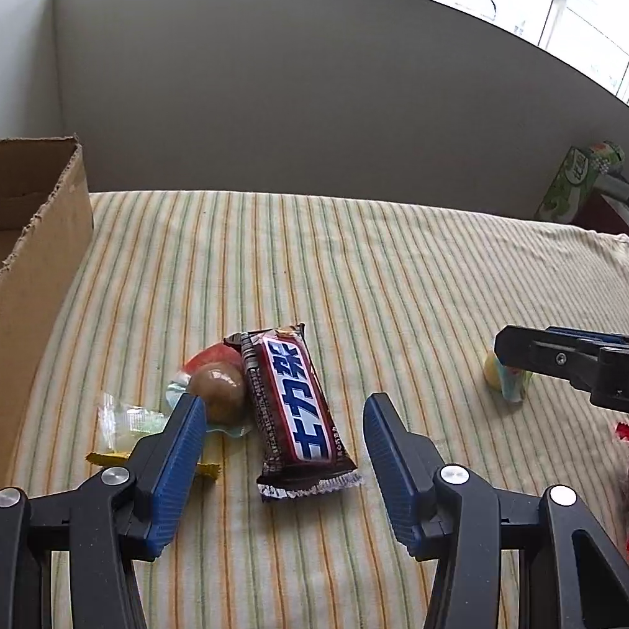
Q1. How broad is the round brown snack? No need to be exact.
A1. 2 cm

